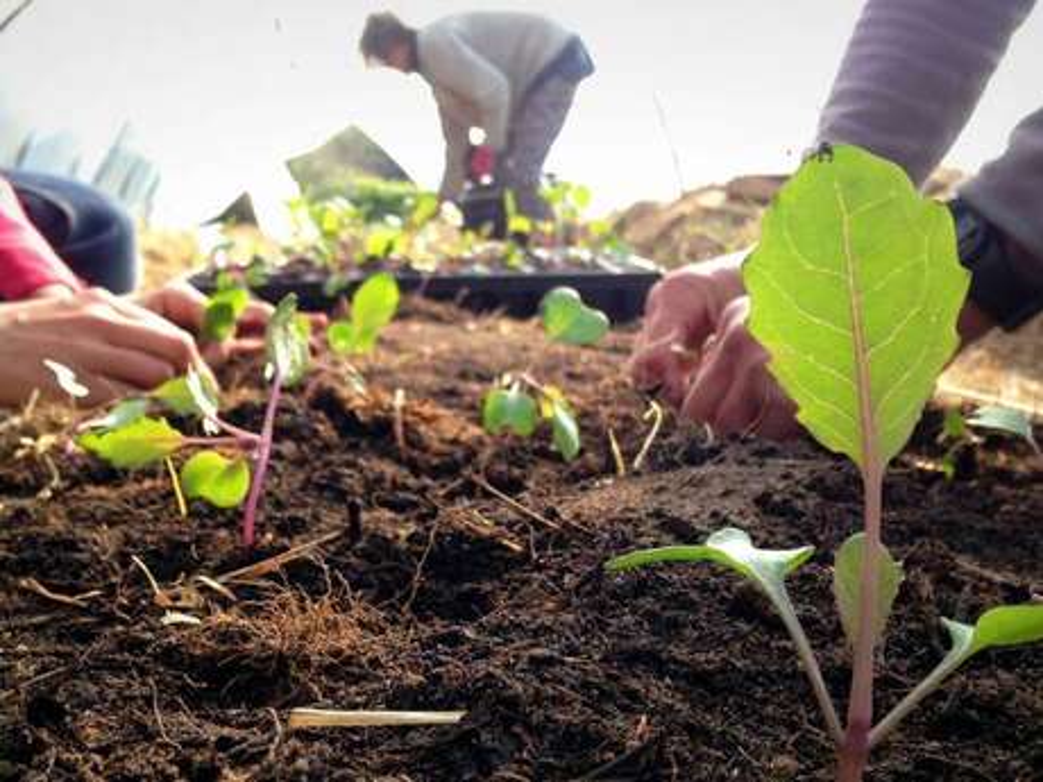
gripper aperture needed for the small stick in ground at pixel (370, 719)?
0.4 centimetres, roughly.
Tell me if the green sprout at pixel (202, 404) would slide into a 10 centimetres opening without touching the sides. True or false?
true
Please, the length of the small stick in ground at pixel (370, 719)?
It comes to about 4.5 centimetres.
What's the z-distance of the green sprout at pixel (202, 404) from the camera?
Close to 50.8 centimetres.
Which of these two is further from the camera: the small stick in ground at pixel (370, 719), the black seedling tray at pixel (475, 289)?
The black seedling tray, I'd say.
